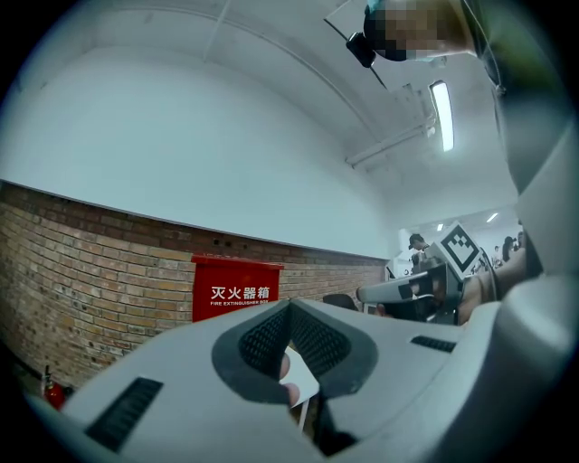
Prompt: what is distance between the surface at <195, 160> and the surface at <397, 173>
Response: 322.5cm

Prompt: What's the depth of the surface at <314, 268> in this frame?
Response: 127.3cm

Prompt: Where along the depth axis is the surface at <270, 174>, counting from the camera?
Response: 96.3cm

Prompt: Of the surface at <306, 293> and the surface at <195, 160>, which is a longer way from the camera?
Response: The surface at <306, 293>

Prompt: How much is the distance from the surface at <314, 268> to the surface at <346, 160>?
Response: 164.6cm

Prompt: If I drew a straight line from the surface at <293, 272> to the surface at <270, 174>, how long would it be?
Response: 80.8cm

